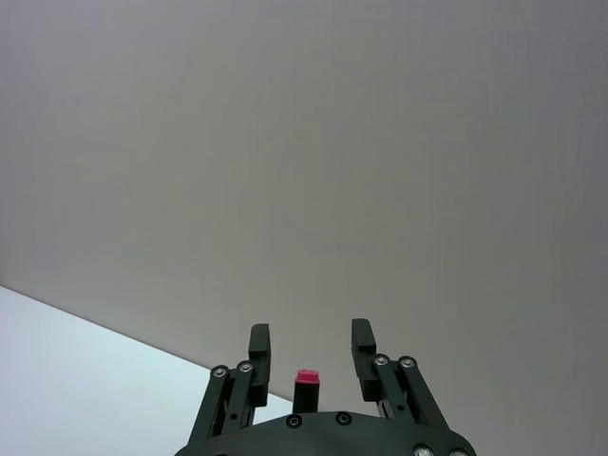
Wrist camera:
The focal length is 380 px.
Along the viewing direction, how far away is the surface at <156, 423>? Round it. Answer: Approx. 37 centimetres
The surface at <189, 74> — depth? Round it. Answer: Approx. 36 centimetres
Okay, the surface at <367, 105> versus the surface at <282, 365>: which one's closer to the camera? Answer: The surface at <367, 105>
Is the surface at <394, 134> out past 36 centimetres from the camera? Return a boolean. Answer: False
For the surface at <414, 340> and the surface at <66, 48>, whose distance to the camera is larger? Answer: The surface at <66, 48>
